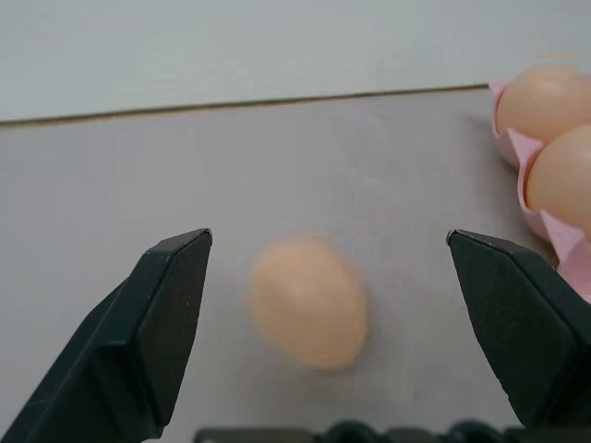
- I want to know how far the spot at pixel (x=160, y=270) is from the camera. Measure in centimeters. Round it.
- 7cm.
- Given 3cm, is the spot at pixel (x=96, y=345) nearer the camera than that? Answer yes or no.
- No
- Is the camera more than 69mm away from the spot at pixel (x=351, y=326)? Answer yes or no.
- Yes
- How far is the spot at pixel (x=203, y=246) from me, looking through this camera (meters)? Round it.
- 0.09m from the camera.
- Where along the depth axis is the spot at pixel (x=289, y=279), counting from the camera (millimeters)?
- It's about 122mm away.
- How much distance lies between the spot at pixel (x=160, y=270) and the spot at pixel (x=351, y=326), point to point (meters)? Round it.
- The distance is about 0.07m.
